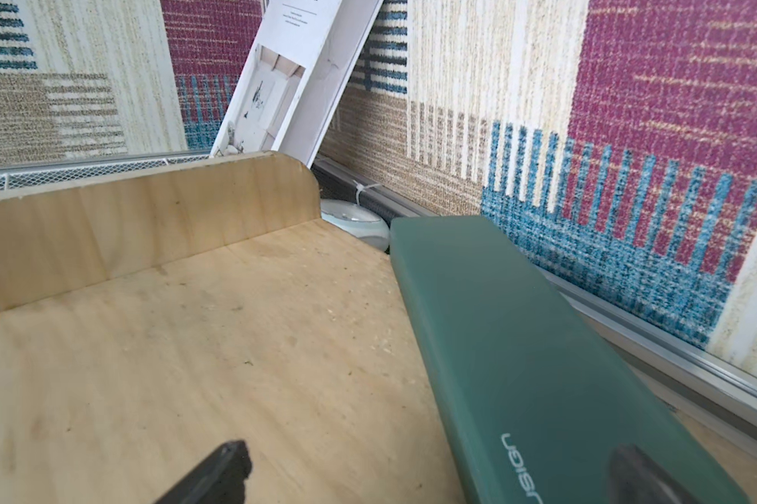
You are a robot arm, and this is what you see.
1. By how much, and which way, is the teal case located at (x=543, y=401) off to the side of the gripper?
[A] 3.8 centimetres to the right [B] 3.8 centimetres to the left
A
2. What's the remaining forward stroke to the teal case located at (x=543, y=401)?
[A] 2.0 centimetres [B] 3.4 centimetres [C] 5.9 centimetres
B
